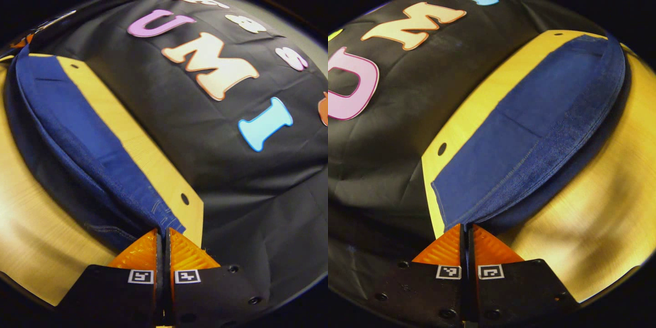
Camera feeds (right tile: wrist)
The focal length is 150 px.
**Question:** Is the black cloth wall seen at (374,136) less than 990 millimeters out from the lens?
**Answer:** Yes.

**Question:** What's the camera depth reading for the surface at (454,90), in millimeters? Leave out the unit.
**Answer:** 489

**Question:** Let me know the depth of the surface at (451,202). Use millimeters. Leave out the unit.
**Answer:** 320

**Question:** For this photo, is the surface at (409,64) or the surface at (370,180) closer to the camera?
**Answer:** surface at (409,64)

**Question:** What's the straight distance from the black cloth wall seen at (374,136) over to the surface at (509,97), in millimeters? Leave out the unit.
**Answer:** 491

